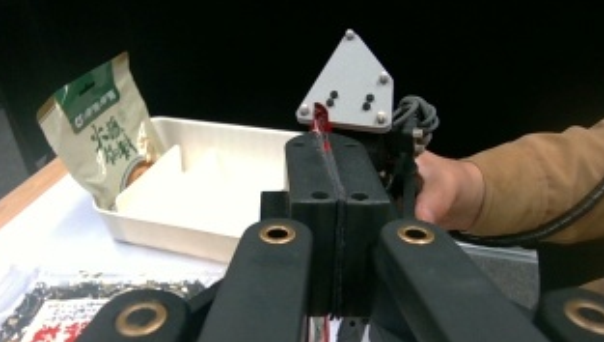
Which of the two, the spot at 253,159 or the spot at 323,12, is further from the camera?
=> the spot at 323,12
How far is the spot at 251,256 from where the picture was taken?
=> around 0.071 m
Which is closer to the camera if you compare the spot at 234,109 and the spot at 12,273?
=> the spot at 12,273
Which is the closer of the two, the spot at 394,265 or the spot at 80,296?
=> the spot at 394,265
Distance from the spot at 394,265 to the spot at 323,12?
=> around 0.795 m
